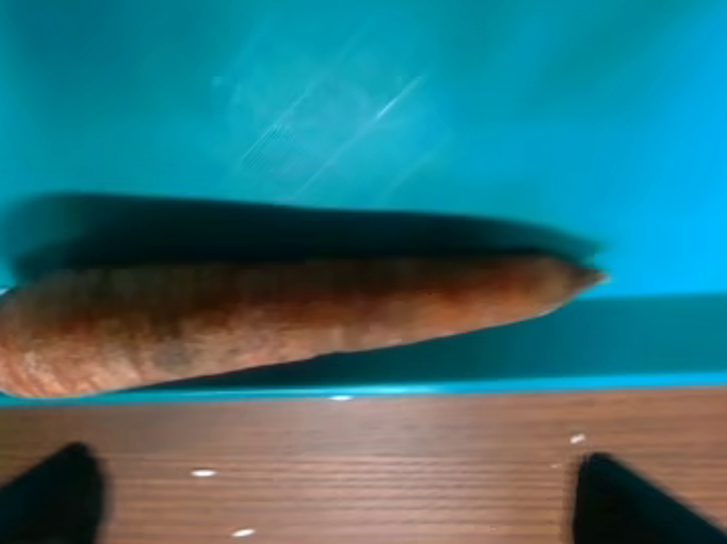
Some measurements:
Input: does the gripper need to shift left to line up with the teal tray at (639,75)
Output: No.
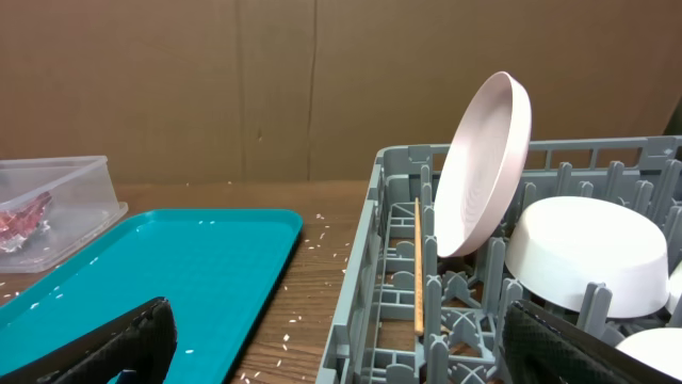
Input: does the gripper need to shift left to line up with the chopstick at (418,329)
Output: No.
